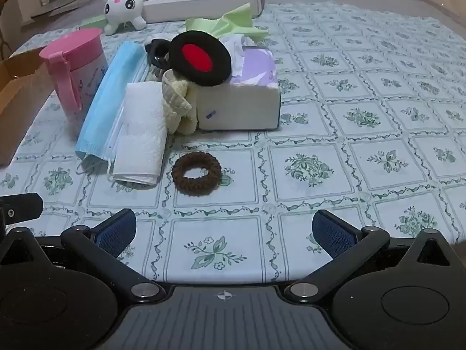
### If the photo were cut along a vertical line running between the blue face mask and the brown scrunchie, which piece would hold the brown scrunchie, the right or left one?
Right

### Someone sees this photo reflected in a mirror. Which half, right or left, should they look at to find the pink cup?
Right

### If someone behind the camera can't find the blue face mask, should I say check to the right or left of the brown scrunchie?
Left

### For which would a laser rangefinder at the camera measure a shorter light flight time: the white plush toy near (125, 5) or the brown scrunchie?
The brown scrunchie

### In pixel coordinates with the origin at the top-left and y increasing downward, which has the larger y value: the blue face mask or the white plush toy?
The blue face mask

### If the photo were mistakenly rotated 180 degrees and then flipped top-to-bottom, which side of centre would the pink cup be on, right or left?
Right

